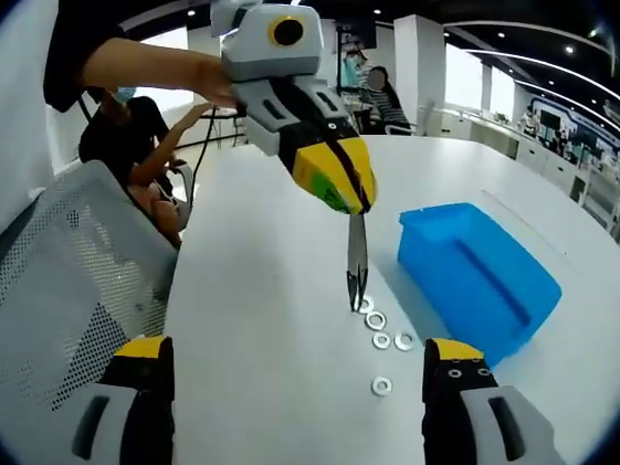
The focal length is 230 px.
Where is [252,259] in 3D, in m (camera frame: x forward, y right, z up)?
(0.250, -0.063, -0.029)

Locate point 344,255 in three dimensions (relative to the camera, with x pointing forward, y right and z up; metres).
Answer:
(0.251, 0.037, -0.025)

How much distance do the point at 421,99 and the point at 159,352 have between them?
444.4 cm

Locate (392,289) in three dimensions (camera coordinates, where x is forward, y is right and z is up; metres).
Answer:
(0.210, 0.080, -0.055)

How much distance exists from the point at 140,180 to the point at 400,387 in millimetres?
866

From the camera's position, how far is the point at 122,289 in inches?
6.77

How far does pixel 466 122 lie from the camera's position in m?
2.258

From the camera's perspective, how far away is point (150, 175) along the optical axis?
649mm

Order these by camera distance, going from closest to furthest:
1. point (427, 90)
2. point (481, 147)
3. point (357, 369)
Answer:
point (357, 369) → point (481, 147) → point (427, 90)

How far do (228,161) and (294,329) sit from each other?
18.97 inches

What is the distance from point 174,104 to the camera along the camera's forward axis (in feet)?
10.653

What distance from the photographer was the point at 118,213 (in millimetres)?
191

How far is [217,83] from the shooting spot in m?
0.168

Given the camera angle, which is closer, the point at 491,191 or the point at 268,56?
the point at 268,56

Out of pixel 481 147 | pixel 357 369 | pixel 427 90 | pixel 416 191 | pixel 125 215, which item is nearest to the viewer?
pixel 357 369

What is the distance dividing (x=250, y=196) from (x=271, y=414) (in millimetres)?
321

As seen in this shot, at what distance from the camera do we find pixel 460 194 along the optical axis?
14.92 inches

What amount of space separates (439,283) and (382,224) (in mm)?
134

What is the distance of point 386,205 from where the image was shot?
0.339 metres

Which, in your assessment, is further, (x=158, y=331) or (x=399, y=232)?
(x=399, y=232)

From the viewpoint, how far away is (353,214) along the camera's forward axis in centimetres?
13.3

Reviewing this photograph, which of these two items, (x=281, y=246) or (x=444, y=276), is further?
(x=281, y=246)

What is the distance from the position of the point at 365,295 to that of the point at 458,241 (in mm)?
156
